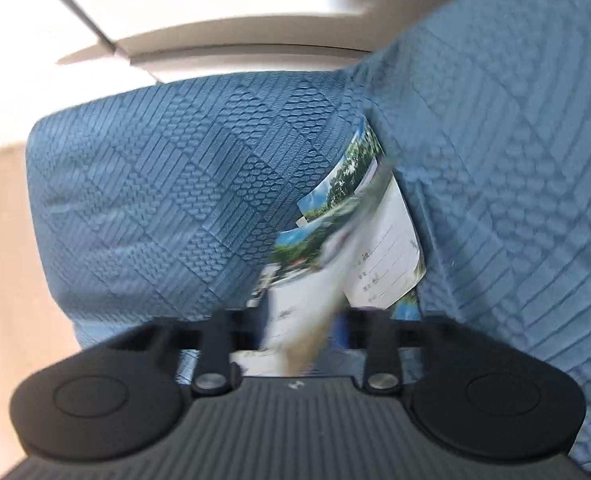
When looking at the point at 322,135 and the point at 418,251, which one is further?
the point at 322,135

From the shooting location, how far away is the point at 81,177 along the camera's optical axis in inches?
13.09

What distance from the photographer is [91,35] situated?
26.6 cm

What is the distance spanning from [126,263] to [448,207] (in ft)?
1.367

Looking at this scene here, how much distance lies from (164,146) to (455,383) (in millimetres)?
378

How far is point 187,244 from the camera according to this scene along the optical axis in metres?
0.390

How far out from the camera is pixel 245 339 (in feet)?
0.286

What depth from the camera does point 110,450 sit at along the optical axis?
0.109ft

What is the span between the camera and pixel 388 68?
0.211 meters

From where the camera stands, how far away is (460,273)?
0.553ft

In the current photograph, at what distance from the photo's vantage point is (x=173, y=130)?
0.328 m

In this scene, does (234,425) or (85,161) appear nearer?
(234,425)

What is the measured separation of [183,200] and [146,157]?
0.076 metres

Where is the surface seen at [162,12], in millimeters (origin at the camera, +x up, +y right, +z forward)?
(284, -170, 261)

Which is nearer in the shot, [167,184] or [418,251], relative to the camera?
[418,251]

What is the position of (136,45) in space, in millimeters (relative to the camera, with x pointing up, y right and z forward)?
(302, -251, 339)

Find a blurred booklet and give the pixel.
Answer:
[293,306]

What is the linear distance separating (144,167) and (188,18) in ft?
0.693
